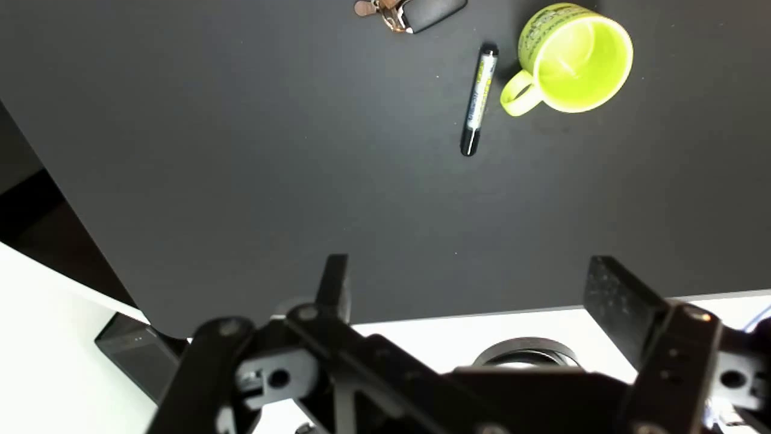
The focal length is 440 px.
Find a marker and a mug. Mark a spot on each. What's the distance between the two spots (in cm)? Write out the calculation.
Marker: at (488, 53), depth ≈ 48.0 cm
Mug: at (574, 49), depth ≈ 48.0 cm
Difference in the image plane ≈ 9.3 cm
Depth difference = 48.0 - 48.0 = 0.0 cm
Distance = √(difference in the image plane² + depth difference²) = √(9.3² + 0.0²) = 9.3 cm
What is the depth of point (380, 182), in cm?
59.7
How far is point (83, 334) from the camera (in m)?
1.007
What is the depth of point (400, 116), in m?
0.544
